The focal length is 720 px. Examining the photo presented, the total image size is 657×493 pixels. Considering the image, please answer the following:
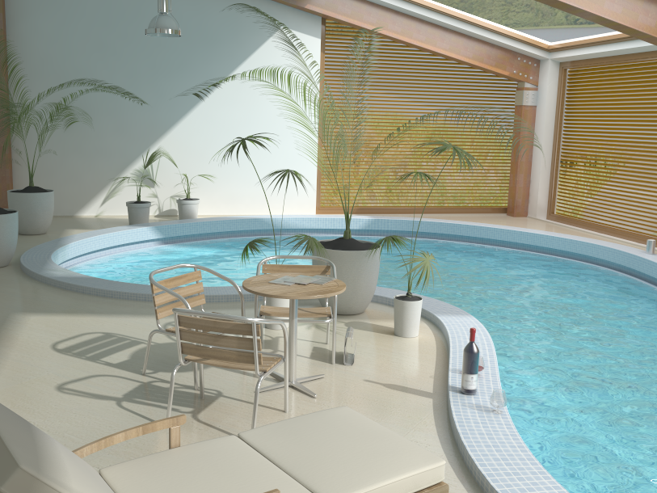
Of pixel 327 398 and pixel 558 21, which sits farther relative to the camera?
pixel 558 21

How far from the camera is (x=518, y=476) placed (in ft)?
11.9

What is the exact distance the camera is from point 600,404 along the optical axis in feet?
18.1

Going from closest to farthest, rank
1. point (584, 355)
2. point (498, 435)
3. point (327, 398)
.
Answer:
point (498, 435), point (327, 398), point (584, 355)

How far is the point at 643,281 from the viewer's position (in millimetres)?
9947

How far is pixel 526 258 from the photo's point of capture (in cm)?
1144

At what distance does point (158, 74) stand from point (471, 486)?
10493mm

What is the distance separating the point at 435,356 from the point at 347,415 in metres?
2.41

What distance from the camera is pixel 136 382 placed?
4.90 m

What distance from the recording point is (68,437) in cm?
403

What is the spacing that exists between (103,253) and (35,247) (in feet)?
4.70

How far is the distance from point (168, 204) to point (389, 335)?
7.74m

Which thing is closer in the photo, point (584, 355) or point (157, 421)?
point (157, 421)

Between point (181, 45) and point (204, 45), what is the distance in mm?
410

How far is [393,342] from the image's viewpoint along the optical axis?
601cm

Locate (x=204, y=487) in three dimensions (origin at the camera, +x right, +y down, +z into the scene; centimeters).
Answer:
(-47, 91, 268)

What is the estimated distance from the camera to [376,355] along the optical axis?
567cm

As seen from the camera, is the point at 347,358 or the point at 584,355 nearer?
the point at 347,358

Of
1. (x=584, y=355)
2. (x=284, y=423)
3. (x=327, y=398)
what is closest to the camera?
(x=284, y=423)

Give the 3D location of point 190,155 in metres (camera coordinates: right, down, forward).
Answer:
(-2.50, -1.65, 12.90)

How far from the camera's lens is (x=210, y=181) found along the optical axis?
13074 millimetres

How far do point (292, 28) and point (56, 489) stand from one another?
11.9m

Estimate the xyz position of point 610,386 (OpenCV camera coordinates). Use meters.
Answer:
(2.29, 1.14, 5.90)
